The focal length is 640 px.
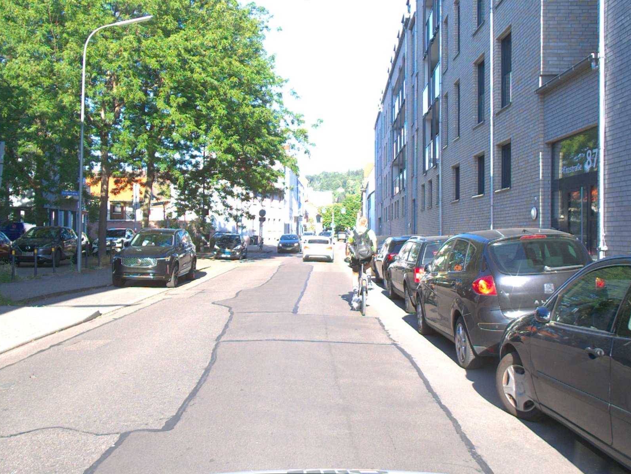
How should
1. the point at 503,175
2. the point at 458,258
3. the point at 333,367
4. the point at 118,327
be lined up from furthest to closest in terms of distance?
the point at 503,175, the point at 118,327, the point at 458,258, the point at 333,367

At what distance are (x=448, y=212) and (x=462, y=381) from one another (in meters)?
18.6

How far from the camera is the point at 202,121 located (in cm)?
3061

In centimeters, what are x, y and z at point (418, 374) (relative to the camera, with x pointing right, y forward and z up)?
(115, 717, -147)

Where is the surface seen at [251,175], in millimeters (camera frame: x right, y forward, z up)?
(-3326, 33072, 3043)

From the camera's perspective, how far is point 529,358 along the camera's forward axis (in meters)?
5.43

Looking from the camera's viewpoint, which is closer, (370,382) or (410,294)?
(370,382)

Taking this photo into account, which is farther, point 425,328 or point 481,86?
point 481,86

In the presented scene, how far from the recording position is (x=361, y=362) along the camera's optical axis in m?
7.64

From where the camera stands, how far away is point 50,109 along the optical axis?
22961 mm

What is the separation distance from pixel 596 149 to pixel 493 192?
20.4ft

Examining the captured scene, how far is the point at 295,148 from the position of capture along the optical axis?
3499 cm

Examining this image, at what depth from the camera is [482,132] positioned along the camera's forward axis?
19877 millimetres

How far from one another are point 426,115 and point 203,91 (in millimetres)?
10889

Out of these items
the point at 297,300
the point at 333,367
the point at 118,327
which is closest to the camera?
the point at 333,367

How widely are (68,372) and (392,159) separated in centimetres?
4808

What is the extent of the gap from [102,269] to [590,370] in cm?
2312

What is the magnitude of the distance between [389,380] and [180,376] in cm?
228

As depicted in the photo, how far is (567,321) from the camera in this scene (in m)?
4.87

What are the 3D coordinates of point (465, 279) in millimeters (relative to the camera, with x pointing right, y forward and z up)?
(1804, 7712, -484)

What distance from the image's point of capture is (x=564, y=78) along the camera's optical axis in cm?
1321

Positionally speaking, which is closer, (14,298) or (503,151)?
(14,298)

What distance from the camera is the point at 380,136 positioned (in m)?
68.1
